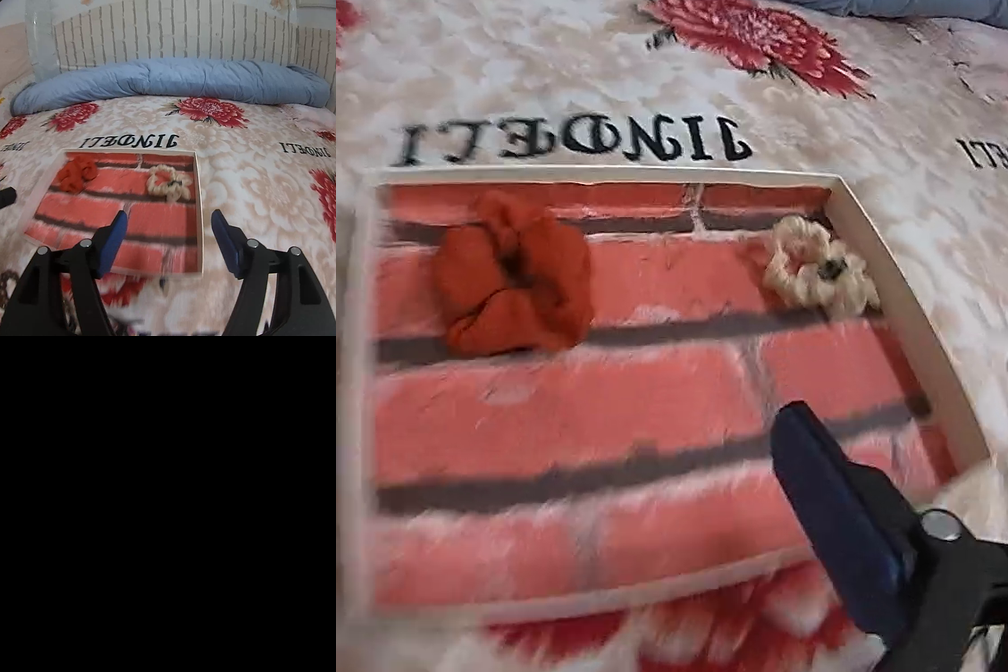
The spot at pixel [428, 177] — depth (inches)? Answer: Approximately 11.3in.
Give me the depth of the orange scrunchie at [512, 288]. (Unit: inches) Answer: Approximately 10.0in.
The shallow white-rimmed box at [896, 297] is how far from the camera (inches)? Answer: Approximately 14.2in.
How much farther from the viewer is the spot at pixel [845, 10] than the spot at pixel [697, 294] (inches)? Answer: Approximately 15.6in.
